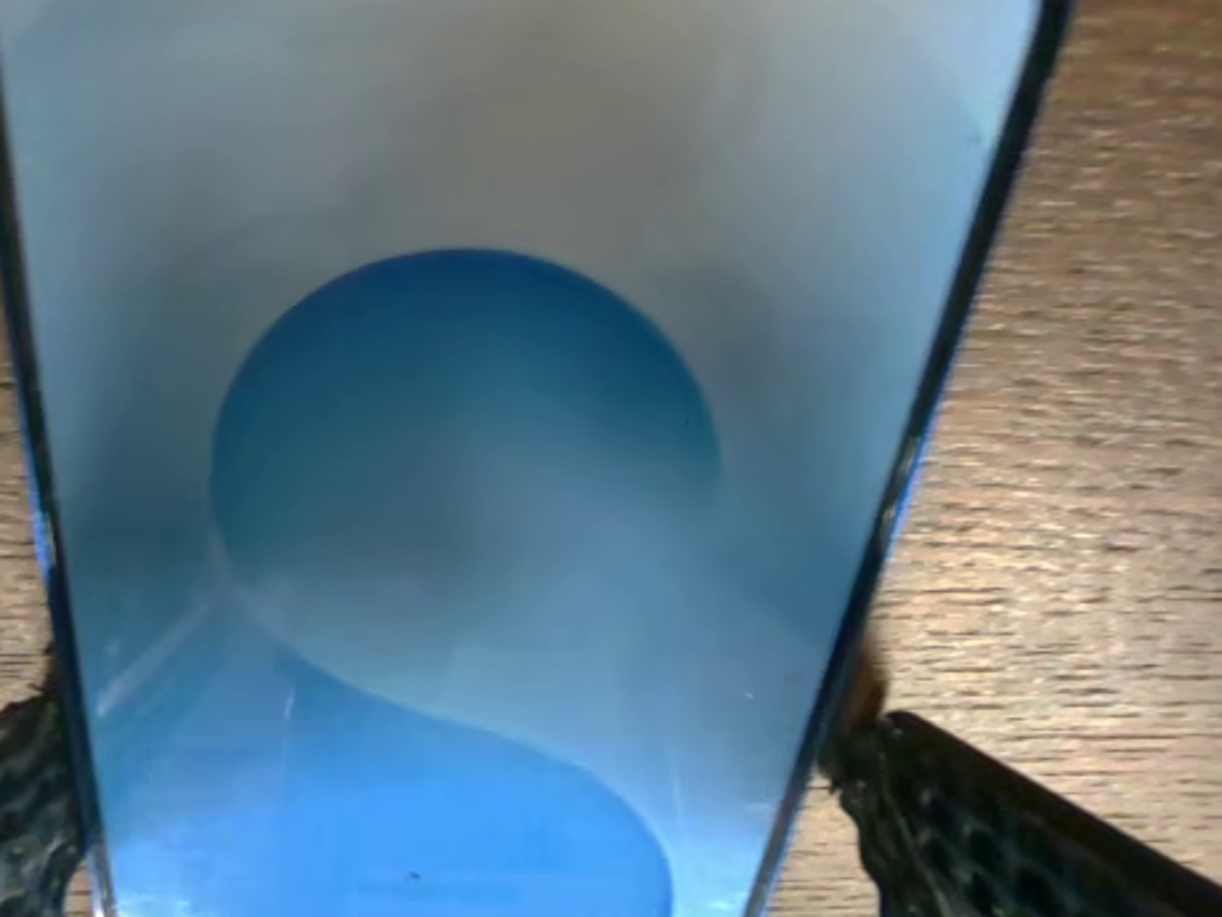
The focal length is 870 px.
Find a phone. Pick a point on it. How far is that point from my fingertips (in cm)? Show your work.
Where the fingertips would meet: at (479, 752), depth: about 9.5 cm
Phone: at (495, 245), depth: about 6.9 cm
Forward = object depth - fingertip depth = 6.9 - 9.5 = -2.6 cm
Right of the fingertips: about 0.2 cm
Down from the fingertips: about -5.0 cm
Distance = sqrt(forward^2 + right^2 + down^2) = sqrt((-2.6)^2 + 0.2^2 + (-5.0)^2) = 5.6 cm
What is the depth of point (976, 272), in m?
0.07
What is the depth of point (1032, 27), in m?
0.07
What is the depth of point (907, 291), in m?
0.07
